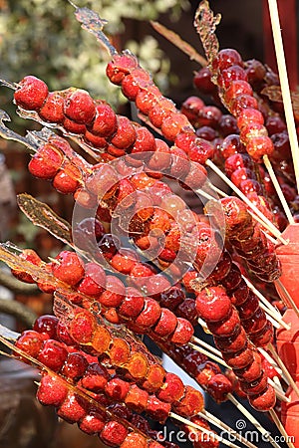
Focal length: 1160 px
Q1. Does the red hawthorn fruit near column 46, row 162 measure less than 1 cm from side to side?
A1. No.

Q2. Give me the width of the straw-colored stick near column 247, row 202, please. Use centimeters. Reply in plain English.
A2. To fit around the straw-colored stick near column 247, row 202, the fingers should spread 0.4 cm.

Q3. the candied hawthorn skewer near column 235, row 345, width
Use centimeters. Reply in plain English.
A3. A grasp on the candied hawthorn skewer near column 235, row 345 requires a jaw opening of about 2.3 cm.

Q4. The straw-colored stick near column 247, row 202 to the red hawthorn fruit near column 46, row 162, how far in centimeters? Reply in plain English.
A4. The real-world distance between the straw-colored stick near column 247, row 202 and the red hawthorn fruit near column 46, row 162 is approximately 19.0 cm.

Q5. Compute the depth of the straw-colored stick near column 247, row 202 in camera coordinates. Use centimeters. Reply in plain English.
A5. Seen from the camera, the straw-colored stick near column 247, row 202 lies at a depth of 98.1 cm.

